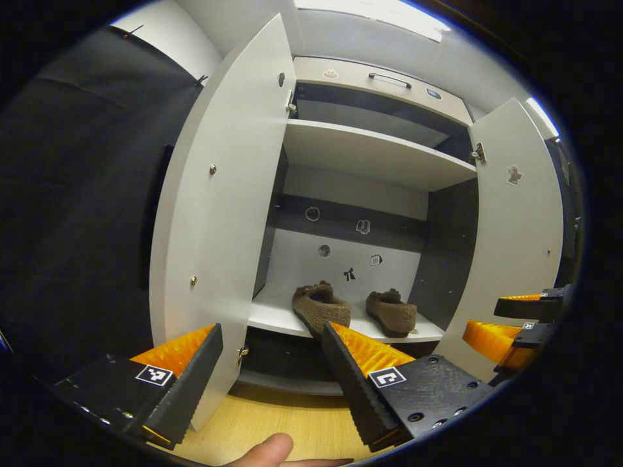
- does the spot at pixel (390, 281) exceed 30 centimeters in distance from the camera
Return a boolean.
- true
- Estimate how far from the lens the spot at pixel (420, 327) is. (in centimetres)
- 41.1 centimeters
- Depth reading at the spot at pixel (165, 371)? (in centimetres)
- 5.6 centimeters
- Tell me the distance between the camera and the spot at pixel (298, 128). (in centimetres)
- 34.9 centimeters
- How far back from the lens is the spot at pixel (212, 170)? (in centimetres)
- 12.5 centimeters
- distance camera the spot at pixel (230, 327)
(in centimetres)
- 23.1 centimeters
